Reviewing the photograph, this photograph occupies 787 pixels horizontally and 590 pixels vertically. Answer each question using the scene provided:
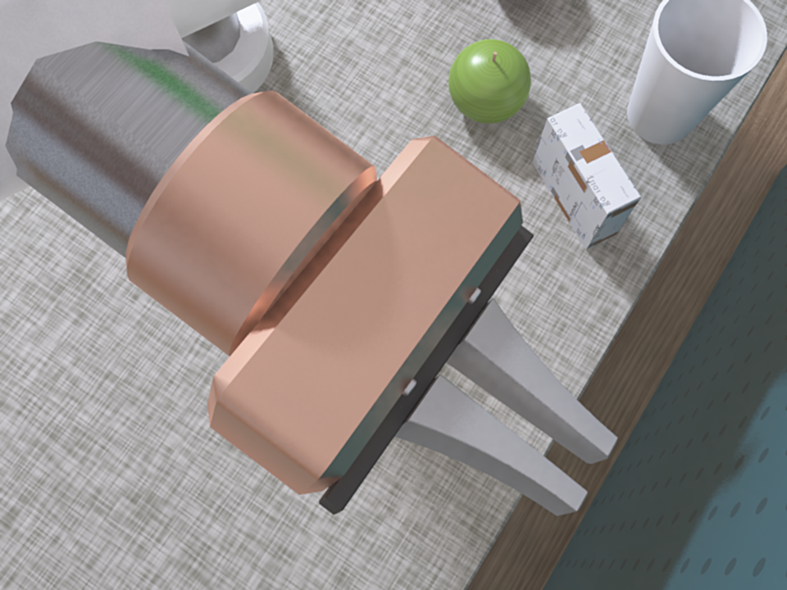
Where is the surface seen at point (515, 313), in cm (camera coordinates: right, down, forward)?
(9.1, 1.4, 64.0)

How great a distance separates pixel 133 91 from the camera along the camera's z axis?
0.734 feet

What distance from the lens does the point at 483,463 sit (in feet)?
0.802

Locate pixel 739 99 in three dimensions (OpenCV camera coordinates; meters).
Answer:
(0.280, -0.159, 0.693)

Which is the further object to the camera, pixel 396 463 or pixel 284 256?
pixel 396 463

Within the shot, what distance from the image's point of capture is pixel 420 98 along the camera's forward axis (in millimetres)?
694

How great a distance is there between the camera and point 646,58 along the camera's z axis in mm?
607

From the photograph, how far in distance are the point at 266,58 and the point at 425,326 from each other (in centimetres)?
50.4

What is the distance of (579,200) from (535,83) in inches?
5.10

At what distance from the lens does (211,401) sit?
0.231 meters

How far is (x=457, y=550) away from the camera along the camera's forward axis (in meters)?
0.590

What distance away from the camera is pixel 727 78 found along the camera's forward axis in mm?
569

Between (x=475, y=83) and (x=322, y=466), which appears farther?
(x=475, y=83)

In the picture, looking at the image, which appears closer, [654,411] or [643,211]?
[643,211]

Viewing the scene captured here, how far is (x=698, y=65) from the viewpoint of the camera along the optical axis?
657 millimetres

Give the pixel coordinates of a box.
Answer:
(584, 176)

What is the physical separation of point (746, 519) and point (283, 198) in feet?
1.711

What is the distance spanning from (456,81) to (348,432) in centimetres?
47.9
